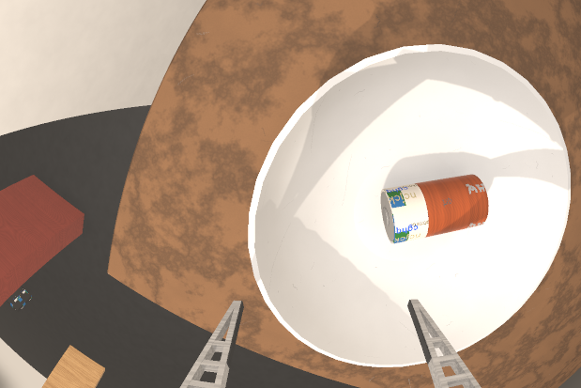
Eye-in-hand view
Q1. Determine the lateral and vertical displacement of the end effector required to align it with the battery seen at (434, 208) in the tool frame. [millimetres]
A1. 59 mm to the right, 38 mm up

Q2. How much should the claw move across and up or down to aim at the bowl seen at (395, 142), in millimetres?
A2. 43 mm to the right, 65 mm up

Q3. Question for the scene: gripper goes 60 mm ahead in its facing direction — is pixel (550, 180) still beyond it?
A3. No

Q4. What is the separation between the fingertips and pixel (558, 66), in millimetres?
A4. 247 mm

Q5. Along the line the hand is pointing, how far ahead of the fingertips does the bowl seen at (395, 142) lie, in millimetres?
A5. 65 mm

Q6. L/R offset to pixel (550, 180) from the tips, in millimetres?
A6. 141 mm to the right

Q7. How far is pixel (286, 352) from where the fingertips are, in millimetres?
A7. 142 mm

